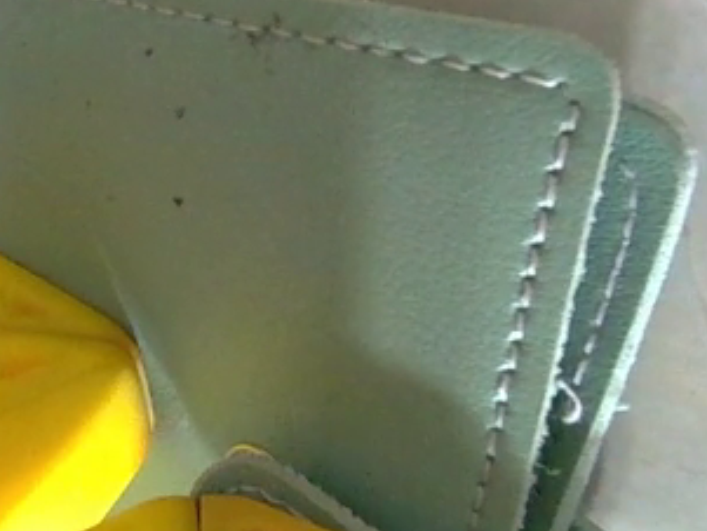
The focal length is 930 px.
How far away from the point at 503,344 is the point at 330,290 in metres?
0.02

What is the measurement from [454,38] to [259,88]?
0.058ft

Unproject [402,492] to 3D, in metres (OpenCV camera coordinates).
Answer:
(0.004, 0.020, 0.087)

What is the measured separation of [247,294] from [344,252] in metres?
0.01

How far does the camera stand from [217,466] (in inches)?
3.74

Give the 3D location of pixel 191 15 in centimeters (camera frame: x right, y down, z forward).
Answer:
(-1.4, -2.2, 7.9)

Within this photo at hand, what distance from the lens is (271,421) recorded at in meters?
0.09

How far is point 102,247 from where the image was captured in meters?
0.10

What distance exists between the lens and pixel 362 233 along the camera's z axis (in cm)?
7.9

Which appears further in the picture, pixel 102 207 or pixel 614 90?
pixel 102 207

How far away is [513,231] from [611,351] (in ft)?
0.05

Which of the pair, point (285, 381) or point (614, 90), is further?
point (285, 381)

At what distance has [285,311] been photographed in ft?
0.28

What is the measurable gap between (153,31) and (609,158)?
40 millimetres

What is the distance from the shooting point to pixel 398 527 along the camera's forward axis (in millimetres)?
89

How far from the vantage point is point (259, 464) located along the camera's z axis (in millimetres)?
93

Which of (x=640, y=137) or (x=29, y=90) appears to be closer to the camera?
(x=640, y=137)

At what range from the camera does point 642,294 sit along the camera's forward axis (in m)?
0.08

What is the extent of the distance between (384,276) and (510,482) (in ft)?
0.07

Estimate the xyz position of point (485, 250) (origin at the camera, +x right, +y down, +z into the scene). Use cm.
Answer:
(1.0, -0.1, 7.4)

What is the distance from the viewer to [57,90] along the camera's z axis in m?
0.09
